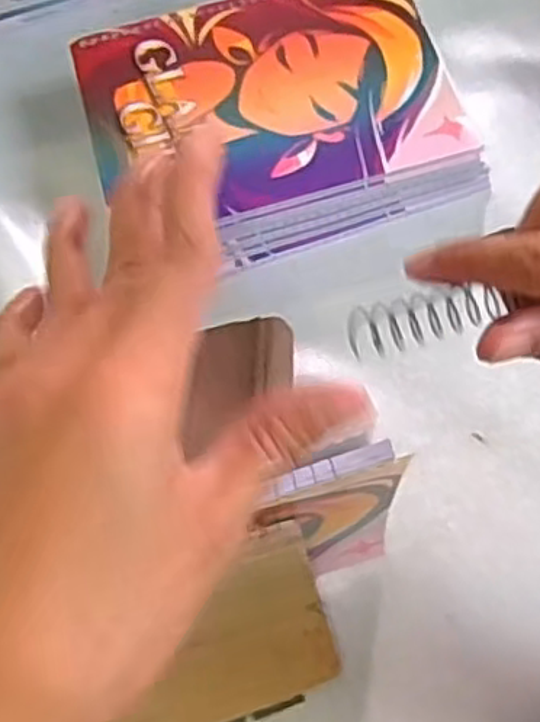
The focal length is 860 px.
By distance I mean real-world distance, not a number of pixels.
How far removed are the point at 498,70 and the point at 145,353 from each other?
0.43 metres

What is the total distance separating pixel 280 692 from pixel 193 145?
0.28 metres

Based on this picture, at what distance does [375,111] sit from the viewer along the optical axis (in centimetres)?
46.6

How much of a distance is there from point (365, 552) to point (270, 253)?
181mm

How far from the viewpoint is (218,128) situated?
0.47 meters

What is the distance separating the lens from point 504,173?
0.51 meters

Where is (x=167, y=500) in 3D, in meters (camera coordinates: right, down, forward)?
(-0.022, 0.031, 0.193)

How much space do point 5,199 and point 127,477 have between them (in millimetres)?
381

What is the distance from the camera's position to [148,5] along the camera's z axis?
58.3cm

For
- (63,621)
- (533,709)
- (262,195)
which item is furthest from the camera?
(262,195)

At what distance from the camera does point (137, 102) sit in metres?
0.48

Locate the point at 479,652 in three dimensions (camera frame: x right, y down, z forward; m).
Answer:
(0.096, 0.133, 0.385)

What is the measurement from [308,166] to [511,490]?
19.7 centimetres

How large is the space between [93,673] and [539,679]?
0.877 ft

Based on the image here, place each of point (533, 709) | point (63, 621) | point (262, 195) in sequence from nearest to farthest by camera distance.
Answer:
point (63, 621) < point (533, 709) < point (262, 195)

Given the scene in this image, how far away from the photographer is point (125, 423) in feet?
0.62

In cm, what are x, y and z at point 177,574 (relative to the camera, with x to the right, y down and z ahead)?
(-2.0, 4.8, 19.3)

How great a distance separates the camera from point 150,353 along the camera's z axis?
0.20 m

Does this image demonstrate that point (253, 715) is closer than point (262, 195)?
Yes

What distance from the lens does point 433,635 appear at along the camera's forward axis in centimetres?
38.9

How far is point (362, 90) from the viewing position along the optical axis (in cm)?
47.2

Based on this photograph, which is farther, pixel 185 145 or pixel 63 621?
pixel 185 145
